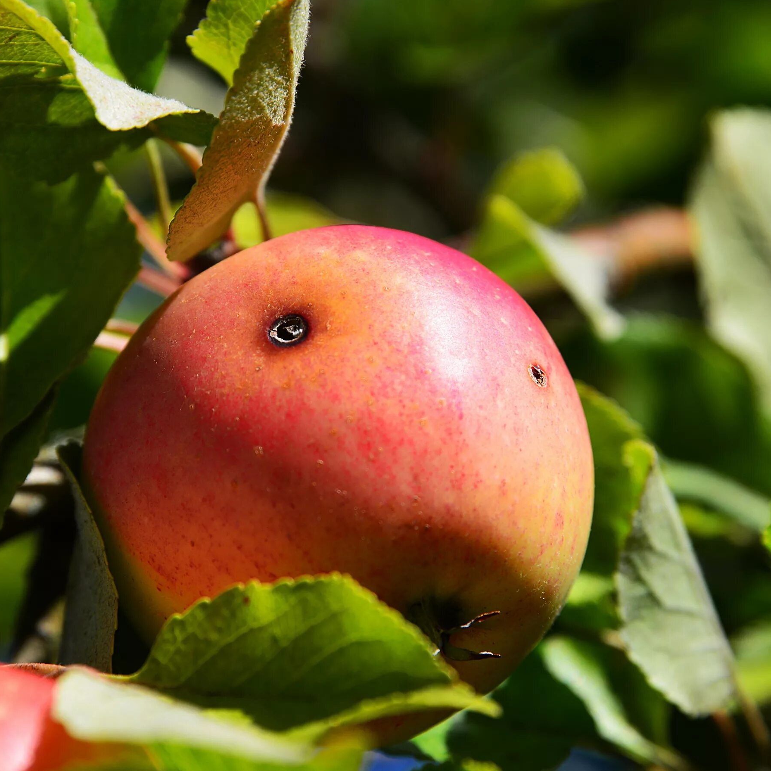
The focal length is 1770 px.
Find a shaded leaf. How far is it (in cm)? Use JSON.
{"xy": [302, 657], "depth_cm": 23.6}
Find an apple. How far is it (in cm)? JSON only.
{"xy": [348, 443], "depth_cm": 24.2}
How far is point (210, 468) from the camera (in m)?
0.247
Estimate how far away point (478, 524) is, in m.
0.244
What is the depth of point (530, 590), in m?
0.255
